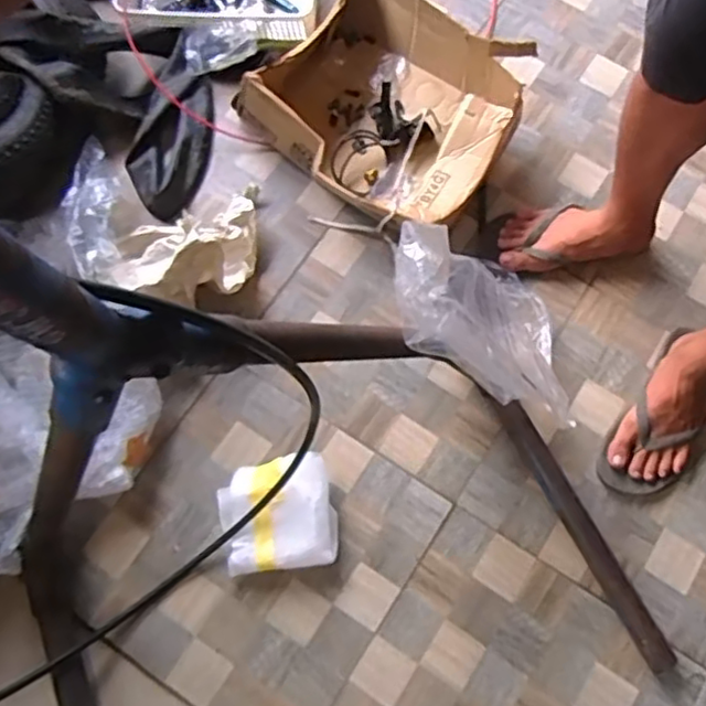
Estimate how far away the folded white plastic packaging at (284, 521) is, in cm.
94.3
